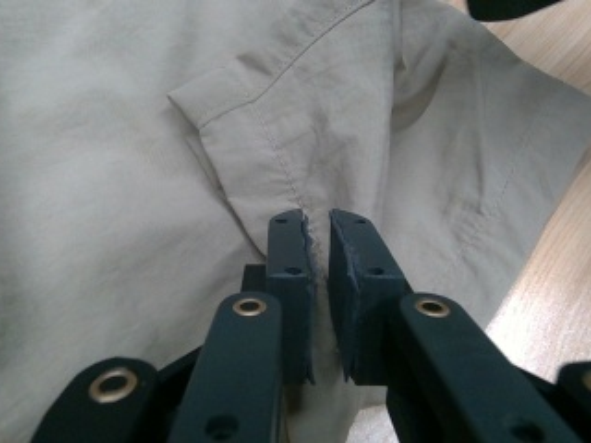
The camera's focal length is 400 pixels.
Between point (237, 322) and point (364, 24), the one closer to the camera is point (237, 322).
The camera is separated from the garment at (69, 185) by 0.118 m.
Point (120, 183) sits 0.119 m from the camera.
distance from the garment at (69, 185) to point (237, 322) is roughly 0.084 m
The distance from the camera to point (180, 250) comes out to 0.109 m.
From the camera's viewpoint, the closer of point (479, 281) and point (558, 248) is point (479, 281).
From the lens, point (383, 167) is about 0.114 m away.
